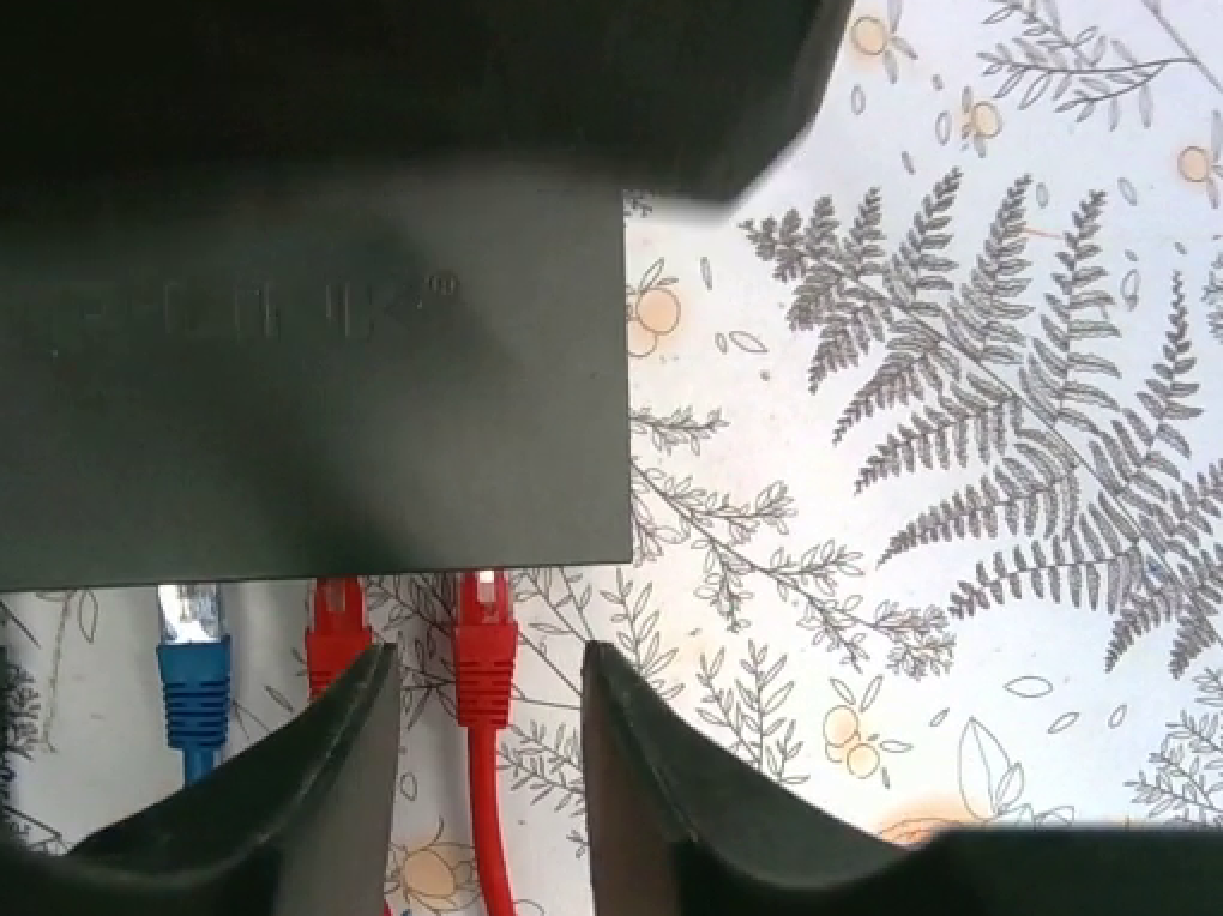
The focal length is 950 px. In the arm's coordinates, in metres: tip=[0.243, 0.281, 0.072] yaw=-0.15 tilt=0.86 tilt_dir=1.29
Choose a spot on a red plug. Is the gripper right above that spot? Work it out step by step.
Red plug: pixel (485, 641)
Where the gripper would land: (465, 636)
Gap right in the picture ~ 0.004 m
Gap up in the picture ~ -0.001 m
Picture right, in the arm's axes = (cos(yaw), sin(yaw)) = (cos(-0.15), sin(-0.15)) = (0.989, -0.149)
Picture up, in the arm's axes = (-sin(yaw), cos(yaw)) = (0.149, 0.989)
Move = gap right * picture right + gap up * picture up = 0.004 * (0.989, -0.149) + (-0.001) * (0.149, 0.989) = (0.004, -0.002) m
New position = tip + move = (0.243, 0.281) + (0.004, -0.002) = (0.247, 0.279) m
Distance to move = sqrt(0.004**2 + (-0.002)**2) = 0.004 m
Lined up (within 0.02 m)? 0.004 < 0.02, so yes
